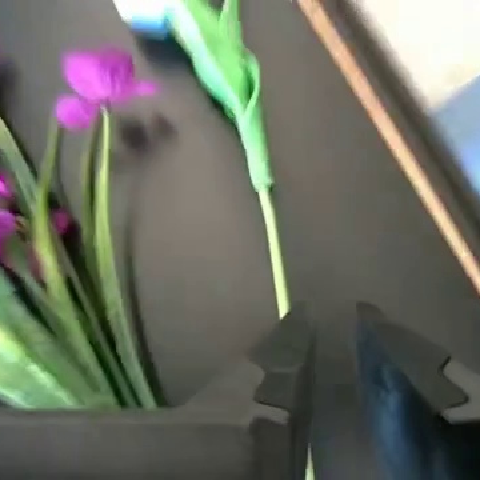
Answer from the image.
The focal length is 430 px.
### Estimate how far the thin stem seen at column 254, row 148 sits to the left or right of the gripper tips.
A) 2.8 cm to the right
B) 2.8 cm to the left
B) 2.8 cm to the left

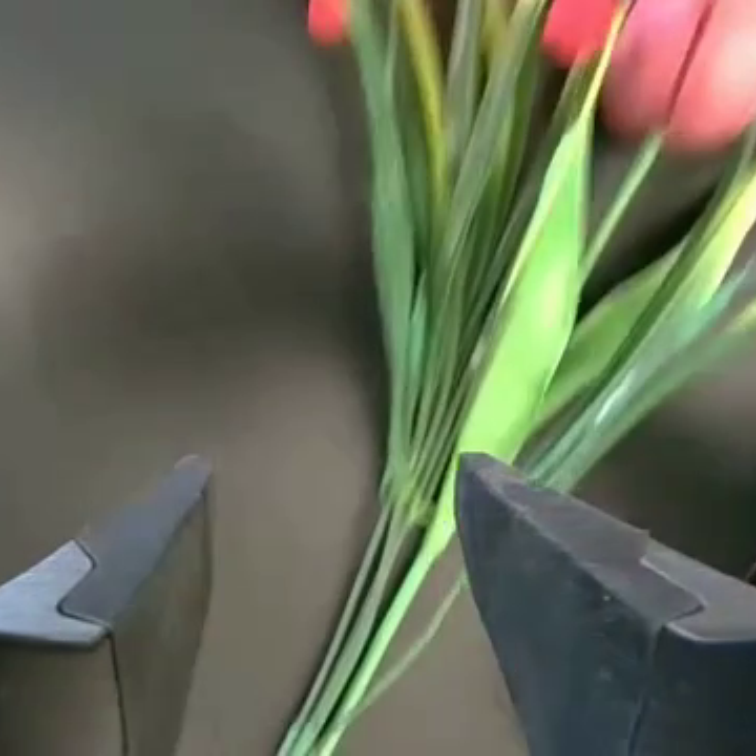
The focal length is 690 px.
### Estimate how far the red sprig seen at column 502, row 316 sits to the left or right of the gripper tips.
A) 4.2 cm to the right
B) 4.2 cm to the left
A) 4.2 cm to the right

